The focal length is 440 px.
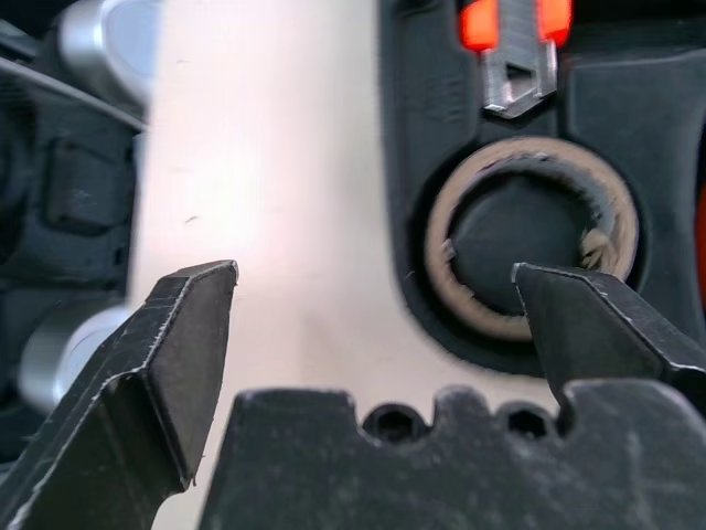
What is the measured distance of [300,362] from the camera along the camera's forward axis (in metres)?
0.137

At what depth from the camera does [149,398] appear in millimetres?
60

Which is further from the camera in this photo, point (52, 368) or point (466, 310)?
point (52, 368)

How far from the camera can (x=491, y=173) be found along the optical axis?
0.114 metres

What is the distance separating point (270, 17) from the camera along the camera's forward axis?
6.15 inches

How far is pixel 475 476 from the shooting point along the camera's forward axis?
0.045 meters

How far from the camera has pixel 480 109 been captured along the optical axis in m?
0.117

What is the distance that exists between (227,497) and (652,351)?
0.199ft

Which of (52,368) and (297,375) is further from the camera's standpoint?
(52,368)

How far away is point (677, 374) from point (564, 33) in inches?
3.73

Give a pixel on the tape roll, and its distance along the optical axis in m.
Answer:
(441, 253), 0.110 m

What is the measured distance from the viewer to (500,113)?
116 millimetres

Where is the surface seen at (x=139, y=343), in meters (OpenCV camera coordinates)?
(-0.030, 0.013, 0.063)

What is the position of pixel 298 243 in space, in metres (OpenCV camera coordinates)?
(-0.016, -0.005, 0.144)

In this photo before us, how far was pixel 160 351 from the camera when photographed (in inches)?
2.47

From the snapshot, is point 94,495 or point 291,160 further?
point 291,160

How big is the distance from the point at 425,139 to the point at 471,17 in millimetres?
36

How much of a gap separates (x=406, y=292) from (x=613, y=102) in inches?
2.84
